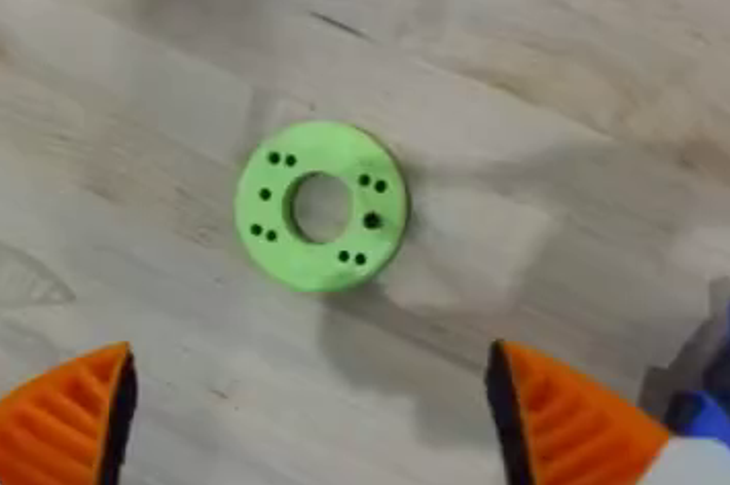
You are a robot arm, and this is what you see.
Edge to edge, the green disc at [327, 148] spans nine centimetres.
